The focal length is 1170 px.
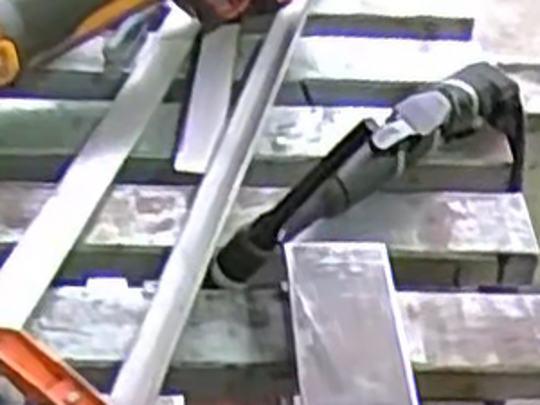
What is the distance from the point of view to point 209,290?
0.554 metres

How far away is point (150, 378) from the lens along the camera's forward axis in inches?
20.87

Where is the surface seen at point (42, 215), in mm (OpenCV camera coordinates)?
(-115, 6, 595)

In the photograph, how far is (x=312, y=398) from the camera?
489mm

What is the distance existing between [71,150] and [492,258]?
24.5cm

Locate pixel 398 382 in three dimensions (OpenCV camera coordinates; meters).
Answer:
(0.056, 0.078, 0.508)

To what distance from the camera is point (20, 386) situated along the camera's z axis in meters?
0.507

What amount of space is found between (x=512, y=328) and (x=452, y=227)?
0.232ft

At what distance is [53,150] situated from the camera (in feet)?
2.209

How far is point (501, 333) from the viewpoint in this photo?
0.567m

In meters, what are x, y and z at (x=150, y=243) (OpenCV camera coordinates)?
(-0.061, 0.021, 0.598)

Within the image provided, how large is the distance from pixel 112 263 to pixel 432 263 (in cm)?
16.5

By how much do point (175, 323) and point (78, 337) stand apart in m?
0.047

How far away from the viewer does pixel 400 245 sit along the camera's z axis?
1.994 feet

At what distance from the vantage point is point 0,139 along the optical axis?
0.659m

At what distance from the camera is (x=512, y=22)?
1876 mm
